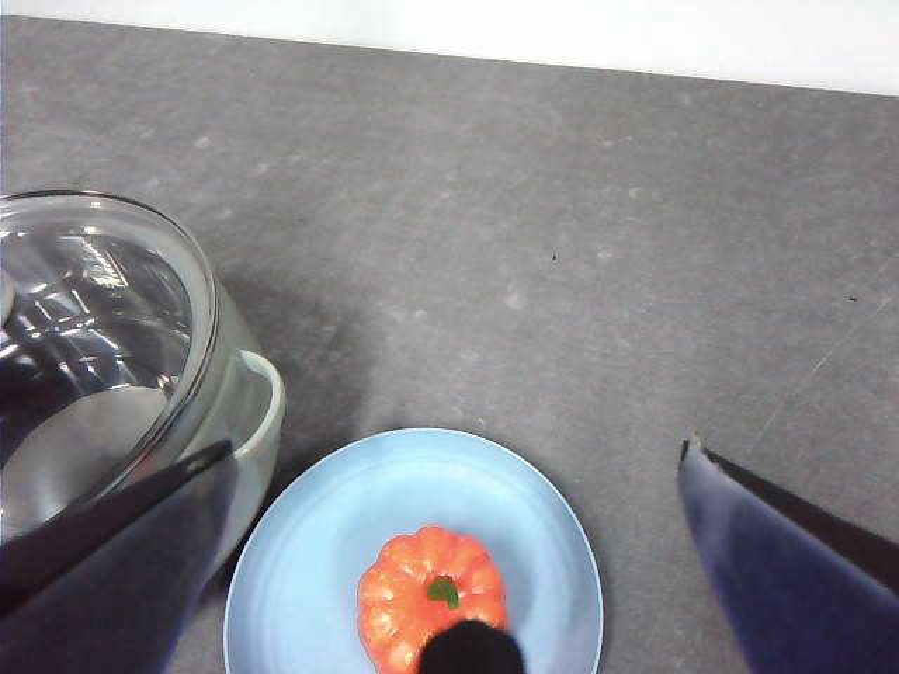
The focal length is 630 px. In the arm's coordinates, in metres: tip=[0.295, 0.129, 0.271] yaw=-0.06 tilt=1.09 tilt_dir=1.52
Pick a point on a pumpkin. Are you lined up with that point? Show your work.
Pumpkin: pixel (430, 610)
Going straight down, the gripper lands: below the picture
Gap right in the picture ~ -0.016 m
Gap up in the picture ~ 0.031 m
Picture right, in the arm's axes = (cos(yaw), sin(yaw)) = (cos(-0.06), sin(-0.06)) = (0.998, -0.060)
Picture up, in the arm's axes = (-sin(yaw), cos(yaw)) = (0.060, 0.998)
Move = gap right * picture right + gap up * picture up = -0.016 * (0.998, -0.060) + 0.031 * (0.060, 0.998) = (-0.014, 0.032) m
New position = tip + move = (0.295, 0.129) + (-0.014, 0.032) = (0.281, 0.161) m
Length of the move = sqrt((-0.014)**2 + 0.032**2) = 0.035 m
Lined up (within 0.02 m)? 0.035 >= 0.02, so no
